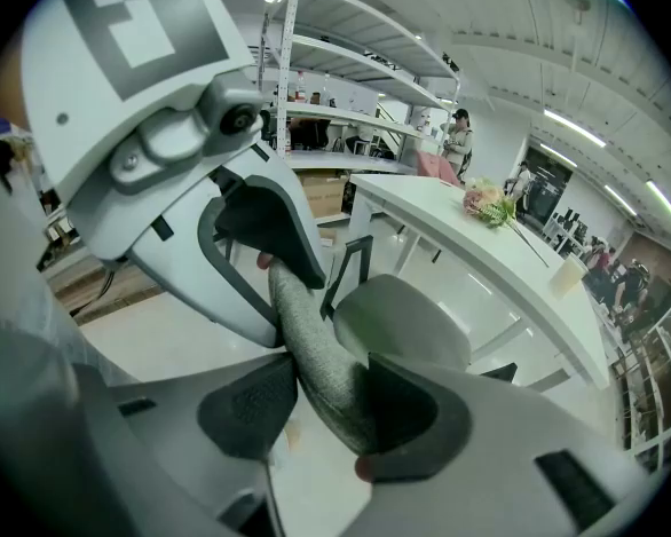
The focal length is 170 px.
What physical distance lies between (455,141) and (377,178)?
2313mm

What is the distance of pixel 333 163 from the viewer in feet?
3.866

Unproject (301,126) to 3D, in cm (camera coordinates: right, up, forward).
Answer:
(-52.5, 224.8, 223.4)

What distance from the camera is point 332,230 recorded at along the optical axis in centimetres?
139.4

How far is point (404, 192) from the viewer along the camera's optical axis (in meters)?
0.413

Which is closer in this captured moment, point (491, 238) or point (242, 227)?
point (242, 227)

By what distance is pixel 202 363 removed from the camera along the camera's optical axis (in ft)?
2.224

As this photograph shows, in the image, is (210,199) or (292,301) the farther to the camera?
(292,301)

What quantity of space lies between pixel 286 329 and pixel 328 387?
0.143 feet

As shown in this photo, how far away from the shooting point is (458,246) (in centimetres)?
31.7

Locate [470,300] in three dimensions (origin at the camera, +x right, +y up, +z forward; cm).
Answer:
(113.1, -27.0, 122.6)

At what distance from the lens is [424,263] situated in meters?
1.484

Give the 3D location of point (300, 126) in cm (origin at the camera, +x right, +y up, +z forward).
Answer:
(-54.5, 225.4, 223.8)

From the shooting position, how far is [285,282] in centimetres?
11.8

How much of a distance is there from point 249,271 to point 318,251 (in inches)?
47.04

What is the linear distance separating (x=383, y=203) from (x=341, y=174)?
42.49 inches

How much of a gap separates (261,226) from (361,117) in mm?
1412

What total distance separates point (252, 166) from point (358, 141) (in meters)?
4.312

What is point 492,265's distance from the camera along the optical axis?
0.820 feet

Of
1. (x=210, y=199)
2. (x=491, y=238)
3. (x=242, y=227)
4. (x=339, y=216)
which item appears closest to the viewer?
(x=210, y=199)

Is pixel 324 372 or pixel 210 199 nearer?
pixel 210 199

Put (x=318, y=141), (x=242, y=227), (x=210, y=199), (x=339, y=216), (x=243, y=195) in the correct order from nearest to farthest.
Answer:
1. (x=210, y=199)
2. (x=243, y=195)
3. (x=242, y=227)
4. (x=339, y=216)
5. (x=318, y=141)

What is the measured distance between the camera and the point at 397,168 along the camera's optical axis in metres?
1.578
